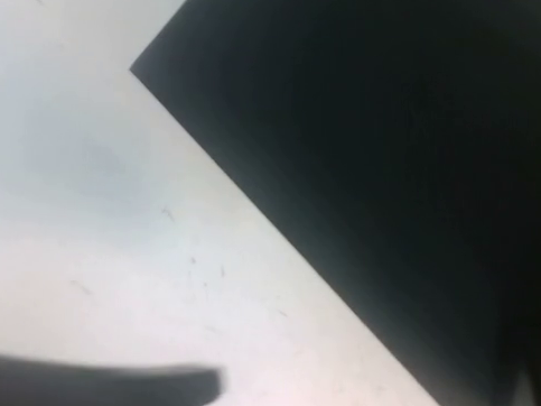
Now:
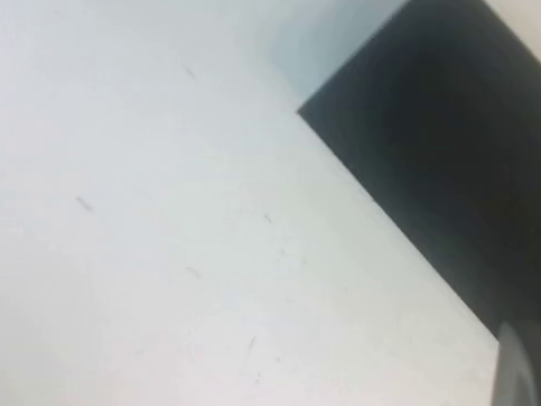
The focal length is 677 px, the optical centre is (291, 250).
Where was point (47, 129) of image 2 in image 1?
out of view
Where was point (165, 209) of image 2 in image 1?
[26, 198]
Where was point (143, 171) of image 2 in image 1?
out of view
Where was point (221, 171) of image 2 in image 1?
[86, 143]
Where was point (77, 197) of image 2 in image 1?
out of view
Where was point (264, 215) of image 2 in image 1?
[151, 207]
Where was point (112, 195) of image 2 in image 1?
out of view
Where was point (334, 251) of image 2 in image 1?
[248, 259]
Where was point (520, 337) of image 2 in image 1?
on the gripper
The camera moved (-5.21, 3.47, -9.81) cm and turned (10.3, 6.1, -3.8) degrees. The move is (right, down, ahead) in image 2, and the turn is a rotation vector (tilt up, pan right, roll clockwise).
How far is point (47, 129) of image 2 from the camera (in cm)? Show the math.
Same point in image 1: out of view, so can't triangulate
Depth ≈ 32.8 cm
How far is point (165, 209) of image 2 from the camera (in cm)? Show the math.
Same point in image 1: (26, 198)
Lens distortion: small
Corrected for the turn = (26, 198) rotated by (-10.3, -6.1, 3.8) degrees = (-61, 300)
Parallax in x = -61 − 165 = -226 px
Pixels from centre = -61 − 291 = -352 px
Depth = (focal length × move right − pixels from centre × move ahead) ÷ parallax = (677 × (-5.21) − (-352) × (-9.81)) ÷ (-226) = (-3527.17 − 3453.12) ÷ (-226) = -6980.29 ÷ (-226) = 30.9 cm
